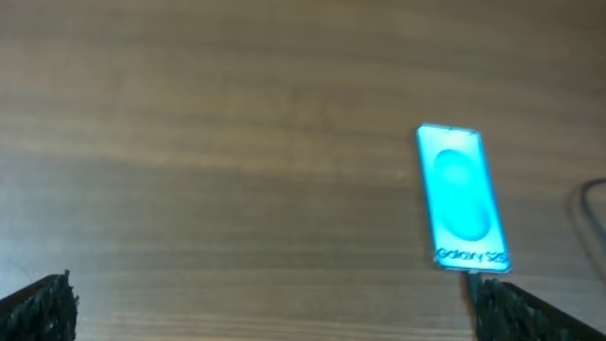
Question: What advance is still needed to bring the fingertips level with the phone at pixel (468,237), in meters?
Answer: 0.239

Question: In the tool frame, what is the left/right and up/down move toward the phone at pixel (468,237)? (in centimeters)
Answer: 16.4 right / 16.8 down

